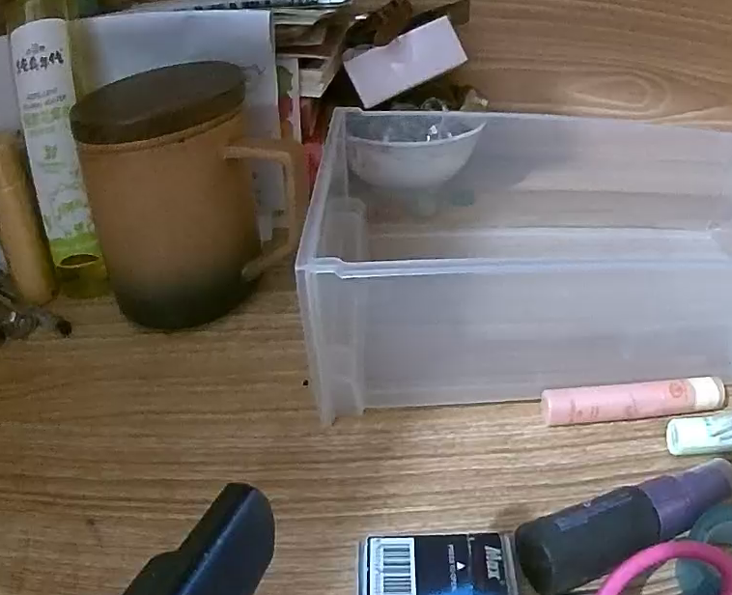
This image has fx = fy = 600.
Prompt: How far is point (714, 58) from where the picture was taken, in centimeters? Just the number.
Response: 39.4

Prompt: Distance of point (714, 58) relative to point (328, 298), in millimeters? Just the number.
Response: 397

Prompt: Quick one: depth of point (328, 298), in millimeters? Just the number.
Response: 204

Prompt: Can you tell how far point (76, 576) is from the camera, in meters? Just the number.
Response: 0.187

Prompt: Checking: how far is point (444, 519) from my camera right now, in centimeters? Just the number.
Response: 20.1

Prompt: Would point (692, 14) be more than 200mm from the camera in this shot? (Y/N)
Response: Y

